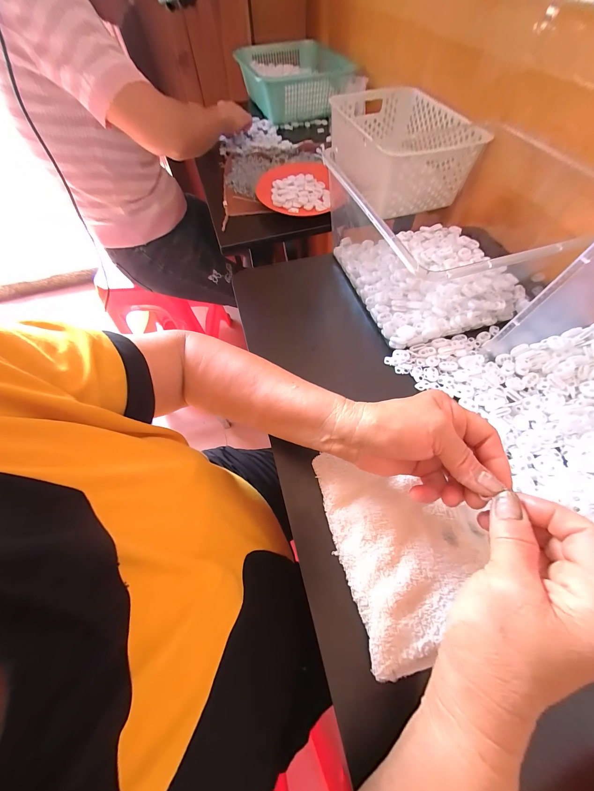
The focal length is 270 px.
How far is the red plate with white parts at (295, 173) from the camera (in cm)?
57.1
